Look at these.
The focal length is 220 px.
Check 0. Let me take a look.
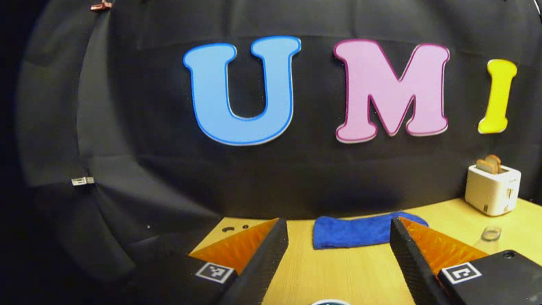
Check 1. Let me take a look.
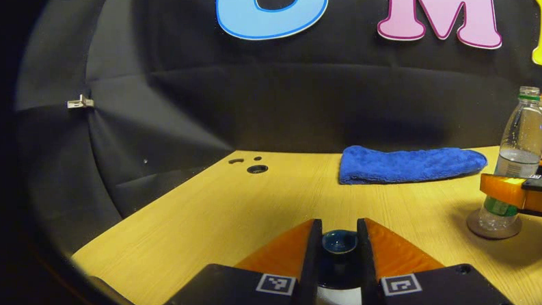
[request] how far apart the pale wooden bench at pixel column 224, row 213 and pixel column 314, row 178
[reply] Around 8.4 inches
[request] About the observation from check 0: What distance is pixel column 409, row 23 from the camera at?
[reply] Around 15.6 inches
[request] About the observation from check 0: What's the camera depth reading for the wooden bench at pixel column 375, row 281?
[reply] Around 14.5 inches
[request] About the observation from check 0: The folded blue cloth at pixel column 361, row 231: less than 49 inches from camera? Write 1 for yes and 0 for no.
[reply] 1
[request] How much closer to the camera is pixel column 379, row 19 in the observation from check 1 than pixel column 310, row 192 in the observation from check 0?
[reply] 12.1 inches
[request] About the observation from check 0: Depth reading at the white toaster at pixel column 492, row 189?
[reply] Around 14.6 inches
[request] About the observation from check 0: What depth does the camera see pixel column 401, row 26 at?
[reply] Around 16.0 inches
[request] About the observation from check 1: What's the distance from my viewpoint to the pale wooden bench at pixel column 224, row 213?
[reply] Around 14.6 inches
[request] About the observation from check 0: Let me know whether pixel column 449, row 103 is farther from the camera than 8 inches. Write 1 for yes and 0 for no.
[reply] 1
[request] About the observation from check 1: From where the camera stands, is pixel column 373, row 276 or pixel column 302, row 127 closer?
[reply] Pixel column 373, row 276
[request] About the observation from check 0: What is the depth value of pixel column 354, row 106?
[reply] Around 19.8 inches
